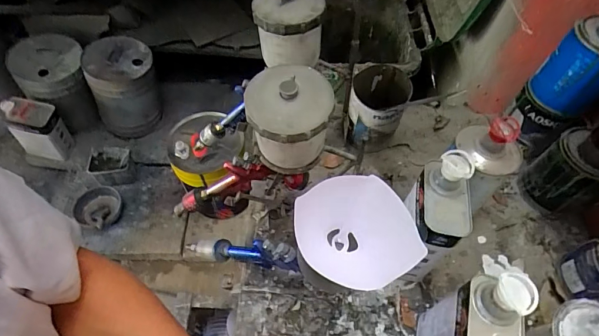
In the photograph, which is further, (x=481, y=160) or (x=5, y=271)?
(x=481, y=160)

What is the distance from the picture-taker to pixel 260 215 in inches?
26.37

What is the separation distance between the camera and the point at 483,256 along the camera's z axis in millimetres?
662

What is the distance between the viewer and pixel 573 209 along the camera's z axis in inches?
27.75

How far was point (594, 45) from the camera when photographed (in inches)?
22.72

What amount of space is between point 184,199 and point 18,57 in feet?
3.51

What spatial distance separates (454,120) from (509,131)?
11.12 inches

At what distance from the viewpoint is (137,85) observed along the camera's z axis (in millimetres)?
1430

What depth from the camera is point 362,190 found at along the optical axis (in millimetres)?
412

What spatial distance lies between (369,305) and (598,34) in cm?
53.9

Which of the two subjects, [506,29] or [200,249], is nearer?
[200,249]

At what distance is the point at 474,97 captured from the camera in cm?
112.0

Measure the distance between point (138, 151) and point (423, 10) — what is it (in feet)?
4.07

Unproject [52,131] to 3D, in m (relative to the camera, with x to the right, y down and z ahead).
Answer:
(-0.903, -0.134, 1.408)

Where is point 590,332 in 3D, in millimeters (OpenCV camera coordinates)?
(329, 186, 435)

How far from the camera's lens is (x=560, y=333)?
1.403ft

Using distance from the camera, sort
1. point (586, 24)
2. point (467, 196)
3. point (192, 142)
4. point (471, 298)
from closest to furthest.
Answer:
point (471, 298)
point (467, 196)
point (586, 24)
point (192, 142)

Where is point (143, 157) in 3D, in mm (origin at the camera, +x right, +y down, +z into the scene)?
(-669, -47, 1648)

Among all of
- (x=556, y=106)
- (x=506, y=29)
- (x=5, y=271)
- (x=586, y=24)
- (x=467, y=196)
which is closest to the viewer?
(x=5, y=271)

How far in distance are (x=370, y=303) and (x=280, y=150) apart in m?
0.31

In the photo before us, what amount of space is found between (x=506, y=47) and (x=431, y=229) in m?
0.77

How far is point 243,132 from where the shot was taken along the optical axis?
2.395 feet

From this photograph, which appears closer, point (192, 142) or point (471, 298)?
point (471, 298)
